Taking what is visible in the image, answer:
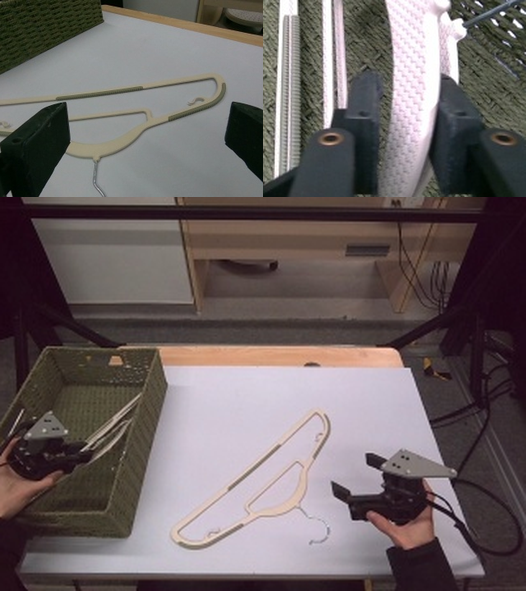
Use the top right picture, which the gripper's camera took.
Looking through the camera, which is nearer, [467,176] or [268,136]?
[467,176]

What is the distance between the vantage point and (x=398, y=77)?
0.281 feet

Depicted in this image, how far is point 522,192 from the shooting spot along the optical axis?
0.189 ft

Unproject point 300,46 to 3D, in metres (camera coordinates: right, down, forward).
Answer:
(-0.072, -0.040, 0.209)

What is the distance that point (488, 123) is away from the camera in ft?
0.59

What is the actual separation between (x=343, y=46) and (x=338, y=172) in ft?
0.48

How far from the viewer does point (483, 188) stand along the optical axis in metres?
0.07

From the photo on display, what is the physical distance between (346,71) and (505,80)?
106mm

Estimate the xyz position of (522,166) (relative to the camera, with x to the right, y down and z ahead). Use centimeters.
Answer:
(2.7, 1.4, 6.4)

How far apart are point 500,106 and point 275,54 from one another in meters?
0.16

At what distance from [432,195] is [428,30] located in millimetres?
119

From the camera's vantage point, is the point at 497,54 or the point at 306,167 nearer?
the point at 306,167

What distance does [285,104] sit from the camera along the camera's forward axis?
187mm

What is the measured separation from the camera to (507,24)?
16.6 cm

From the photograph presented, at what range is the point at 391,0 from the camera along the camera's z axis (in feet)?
0.28

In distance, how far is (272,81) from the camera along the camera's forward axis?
0.20 m

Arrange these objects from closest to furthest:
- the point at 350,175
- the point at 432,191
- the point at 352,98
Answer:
the point at 350,175 < the point at 352,98 < the point at 432,191

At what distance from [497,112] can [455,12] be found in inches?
2.93

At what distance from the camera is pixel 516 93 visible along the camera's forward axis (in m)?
0.18

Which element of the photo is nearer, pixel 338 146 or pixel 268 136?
pixel 338 146

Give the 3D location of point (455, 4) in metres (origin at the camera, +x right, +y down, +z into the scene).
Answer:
(0.042, -0.064, 0.193)

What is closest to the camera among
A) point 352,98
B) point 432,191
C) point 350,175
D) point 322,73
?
point 350,175

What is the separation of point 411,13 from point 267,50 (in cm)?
16.4
